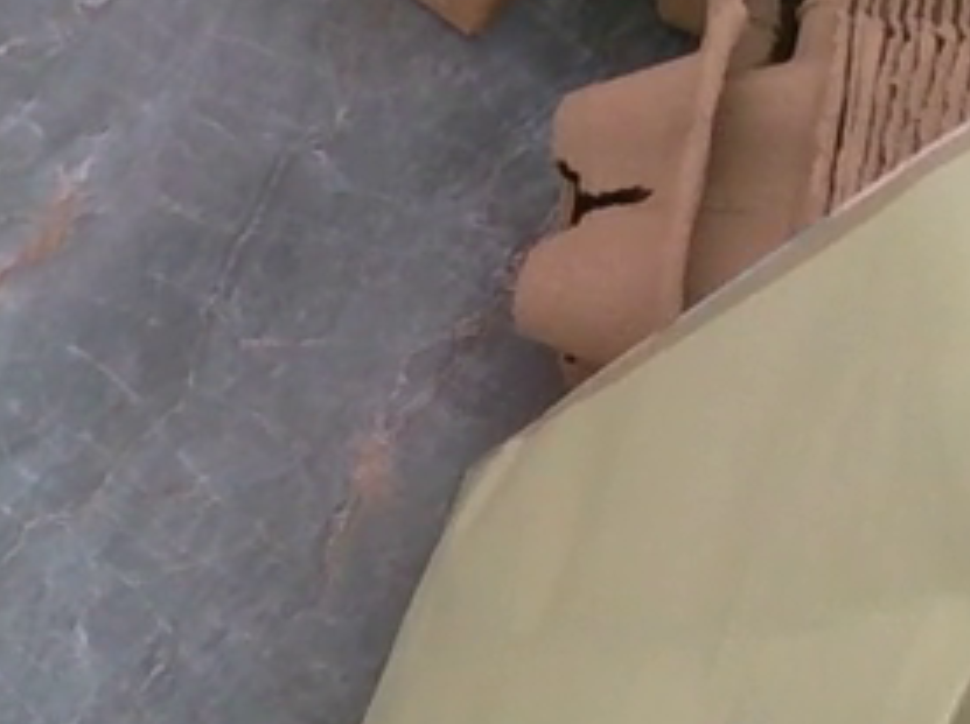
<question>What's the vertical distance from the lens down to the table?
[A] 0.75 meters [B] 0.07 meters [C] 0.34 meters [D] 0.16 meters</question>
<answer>C</answer>
